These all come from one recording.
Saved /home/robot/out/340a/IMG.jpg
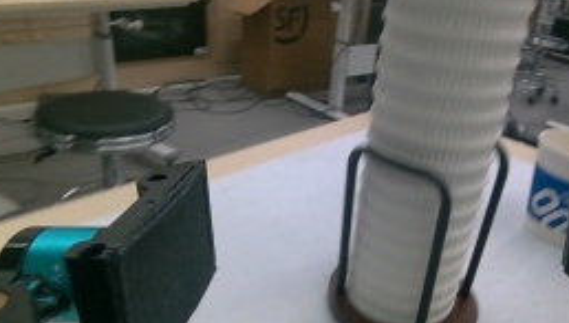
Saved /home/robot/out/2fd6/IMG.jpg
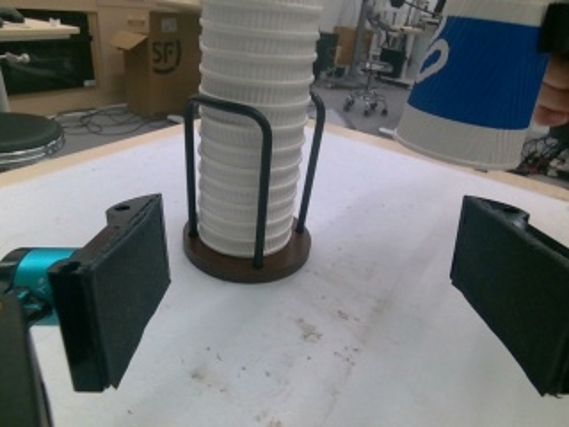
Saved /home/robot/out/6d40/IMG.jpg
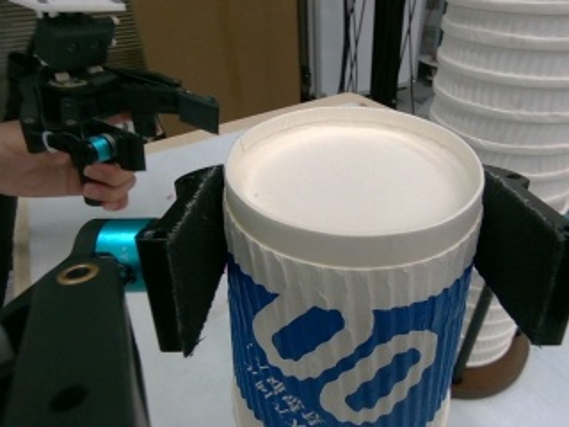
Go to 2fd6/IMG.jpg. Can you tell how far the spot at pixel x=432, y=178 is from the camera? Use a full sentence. The spot at pixel x=432, y=178 has a depth from the camera of 517 millimeters.
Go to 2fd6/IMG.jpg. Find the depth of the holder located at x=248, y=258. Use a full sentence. The holder located at x=248, y=258 is at a depth of 294 millimeters.
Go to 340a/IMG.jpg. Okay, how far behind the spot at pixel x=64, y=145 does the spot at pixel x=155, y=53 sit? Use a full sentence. The distance from the camera to the spot at pixel x=155, y=53 exceeds that to the spot at pixel x=64, y=145 by 1619 millimeters.
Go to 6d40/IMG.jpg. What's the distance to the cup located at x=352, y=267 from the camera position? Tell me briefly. The depth of the cup located at x=352, y=267 is 70 millimeters.
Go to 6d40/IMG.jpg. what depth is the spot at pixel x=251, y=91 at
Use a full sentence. The camera is separated from the spot at pixel x=251, y=91 by 1999 millimeters.
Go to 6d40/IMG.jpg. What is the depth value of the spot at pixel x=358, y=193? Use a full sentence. Along the camera's viewing axis, the spot at pixel x=358, y=193 is 82 millimeters out.
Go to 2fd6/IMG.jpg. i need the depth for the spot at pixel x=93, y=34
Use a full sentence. Looking through the camera, the spot at pixel x=93, y=34 is about 2484 millimeters away.
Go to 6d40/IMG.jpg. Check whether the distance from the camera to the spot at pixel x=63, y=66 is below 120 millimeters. No.
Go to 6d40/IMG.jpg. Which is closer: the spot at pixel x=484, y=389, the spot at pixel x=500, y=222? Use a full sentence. Comparing the spot at pixel x=484, y=389 and the spot at pixel x=500, y=222, the smaller distance from the camera belongs to the spot at pixel x=500, y=222.
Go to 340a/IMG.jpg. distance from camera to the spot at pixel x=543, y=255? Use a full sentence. Seen from the camera, the spot at pixel x=543, y=255 lies at a depth of 400 millimeters.
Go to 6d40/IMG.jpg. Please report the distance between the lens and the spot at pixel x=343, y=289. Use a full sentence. The camera sees the spot at pixel x=343, y=289 at a depth of 71 millimeters.
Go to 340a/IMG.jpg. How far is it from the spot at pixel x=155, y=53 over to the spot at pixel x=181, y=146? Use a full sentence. In the real scene, the spot at pixel x=155, y=53 and the spot at pixel x=181, y=146 are separated by 885 millimeters, point to point.
